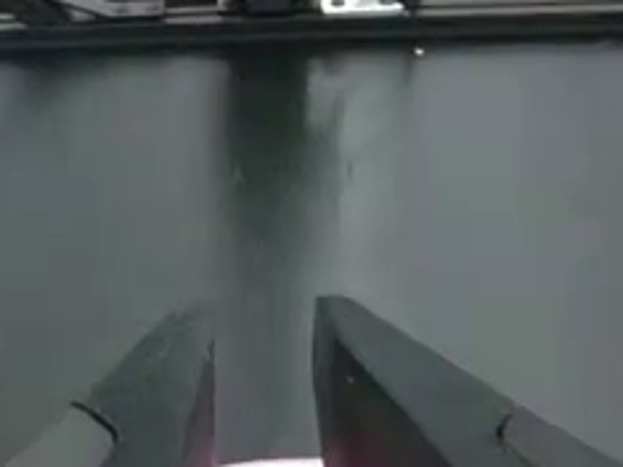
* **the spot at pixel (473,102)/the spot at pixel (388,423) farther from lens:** the spot at pixel (473,102)
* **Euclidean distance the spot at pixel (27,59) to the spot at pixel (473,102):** 27.0 centimetres
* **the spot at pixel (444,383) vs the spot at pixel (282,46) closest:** the spot at pixel (444,383)
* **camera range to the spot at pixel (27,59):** 51.9 centimetres
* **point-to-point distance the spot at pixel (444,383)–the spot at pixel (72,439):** 3.5 centimetres
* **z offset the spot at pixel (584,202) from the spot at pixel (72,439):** 36.2 centimetres
